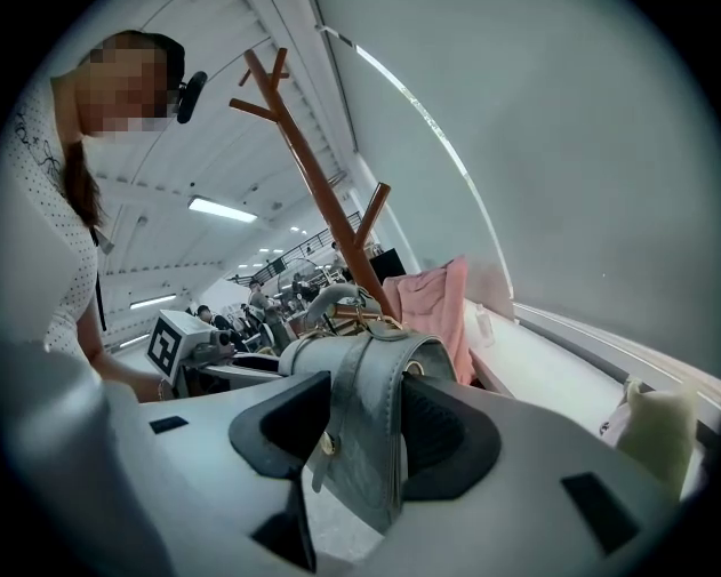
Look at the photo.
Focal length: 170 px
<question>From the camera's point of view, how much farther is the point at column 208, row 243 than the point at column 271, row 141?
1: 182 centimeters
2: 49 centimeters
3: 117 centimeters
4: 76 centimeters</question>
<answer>3</answer>
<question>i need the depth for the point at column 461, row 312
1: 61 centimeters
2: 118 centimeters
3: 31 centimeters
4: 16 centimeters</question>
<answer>1</answer>
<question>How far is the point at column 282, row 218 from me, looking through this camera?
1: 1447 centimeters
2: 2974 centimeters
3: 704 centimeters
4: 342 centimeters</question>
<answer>4</answer>
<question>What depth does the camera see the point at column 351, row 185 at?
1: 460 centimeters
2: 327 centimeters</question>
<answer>2</answer>
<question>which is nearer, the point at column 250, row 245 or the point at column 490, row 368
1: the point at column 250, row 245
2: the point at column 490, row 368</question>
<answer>2</answer>
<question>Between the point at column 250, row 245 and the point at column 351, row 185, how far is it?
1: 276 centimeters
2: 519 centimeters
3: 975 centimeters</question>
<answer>1</answer>
